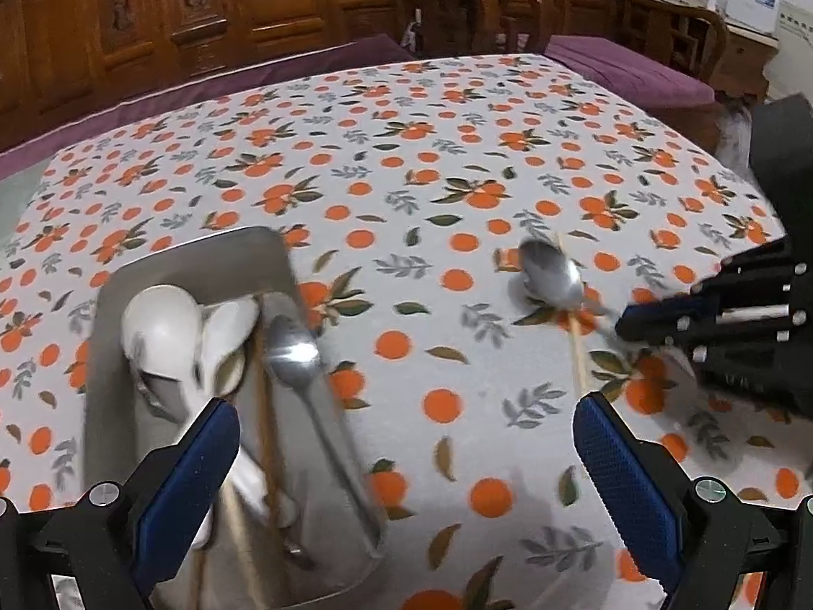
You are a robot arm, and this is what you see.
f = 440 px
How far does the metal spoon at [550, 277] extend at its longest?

Approximately 5.4 centimetres

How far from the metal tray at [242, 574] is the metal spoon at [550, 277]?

Approximately 22.9 centimetres

